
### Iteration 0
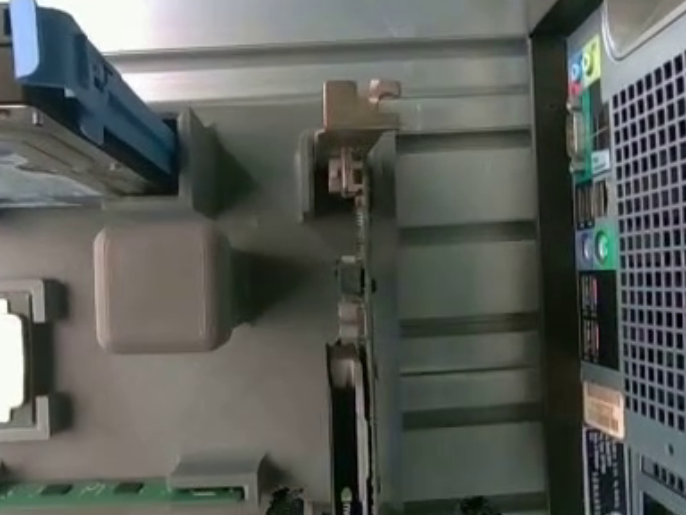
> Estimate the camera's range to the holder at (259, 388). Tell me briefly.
29.6 cm, roughly.
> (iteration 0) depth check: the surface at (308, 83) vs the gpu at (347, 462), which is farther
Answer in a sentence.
The surface at (308, 83) is the more distant one.

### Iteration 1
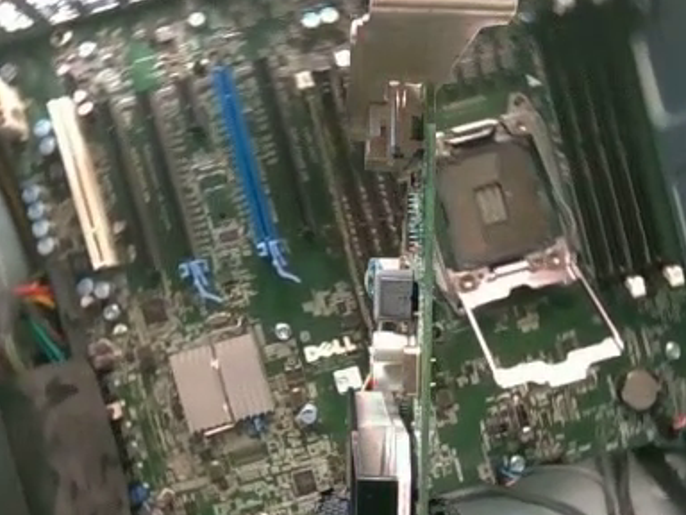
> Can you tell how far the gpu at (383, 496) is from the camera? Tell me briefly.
Roughly 12.3 cm.
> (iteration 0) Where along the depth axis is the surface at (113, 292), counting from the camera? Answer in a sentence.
The depth is 15.6 cm.
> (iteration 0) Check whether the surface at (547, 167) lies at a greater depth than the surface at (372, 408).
yes

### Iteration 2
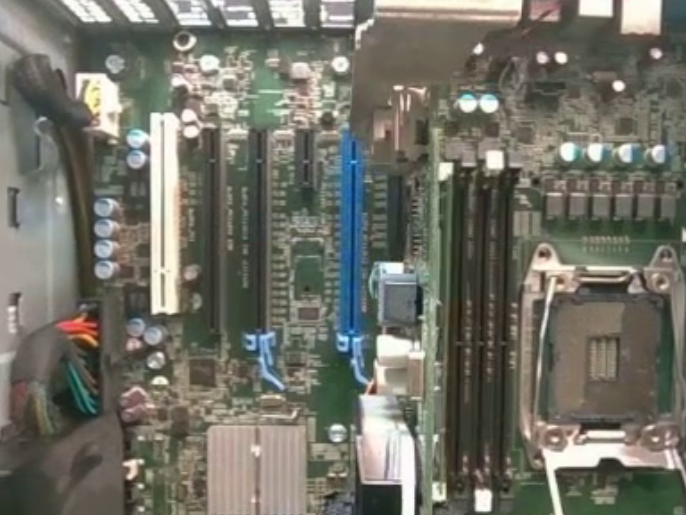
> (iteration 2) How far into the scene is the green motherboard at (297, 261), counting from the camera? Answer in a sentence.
I'd estimate 31.7 cm.
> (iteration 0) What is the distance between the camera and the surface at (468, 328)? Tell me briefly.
About 30.3 cm from the camera.
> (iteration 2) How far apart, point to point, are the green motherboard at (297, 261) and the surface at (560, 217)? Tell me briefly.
Roughly 12.0 cm in a straight line.
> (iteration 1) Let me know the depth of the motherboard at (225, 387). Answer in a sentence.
The depth is 35.2 cm.
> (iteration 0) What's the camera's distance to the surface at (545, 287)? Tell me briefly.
28.9 cm, roughly.
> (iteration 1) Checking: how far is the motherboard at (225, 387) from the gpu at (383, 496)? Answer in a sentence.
My estimate is 23.9 cm.
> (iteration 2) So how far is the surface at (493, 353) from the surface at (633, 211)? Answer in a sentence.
They're about 8.9 cm apart.
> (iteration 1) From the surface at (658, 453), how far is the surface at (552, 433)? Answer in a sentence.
My estimate is 6.4 cm.
